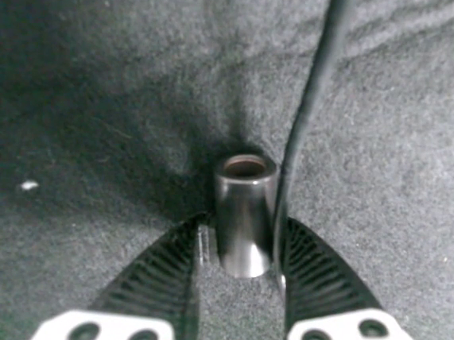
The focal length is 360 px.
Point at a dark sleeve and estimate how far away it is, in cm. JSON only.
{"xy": [246, 210], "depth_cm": 11.5}
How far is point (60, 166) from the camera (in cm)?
14.6
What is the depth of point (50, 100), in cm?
13.6
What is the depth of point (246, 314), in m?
0.18
